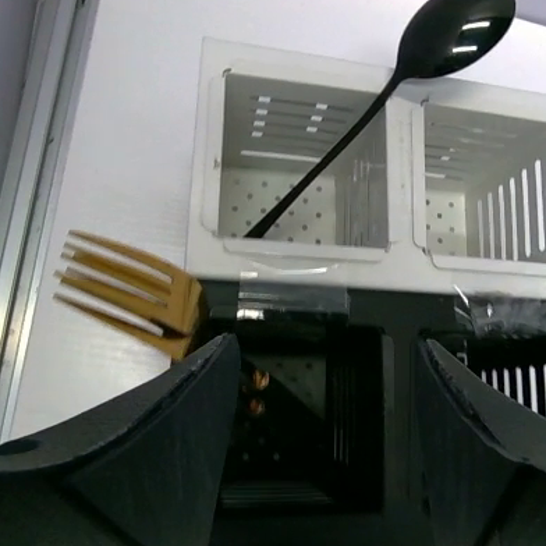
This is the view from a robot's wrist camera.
Question: Would the black spoon seen at column 457, row 27 be left of centre in a horizontally flipped copy of this image?
Answer: Yes.

Question: If the items were listed from top to bottom as they appear in the image, would the black spoon seen at column 457, row 27 come before the caddy seen at column 390, row 406?
Answer: Yes.

Question: Suppose the right side of the image were blacked out. Would the gold fork seen at column 126, row 284 be hidden?
Answer: No.

Question: If a tape measure were stretched from the gold fork seen at column 126, row 284 to the caddy seen at column 390, row 406, which way would it unroll in the image, left or right?
Answer: Right.

Question: Sweeping upward from the bottom border of the picture, would the caddy seen at column 390, row 406 be reached before the black spoon seen at column 457, row 27?
Answer: Yes.

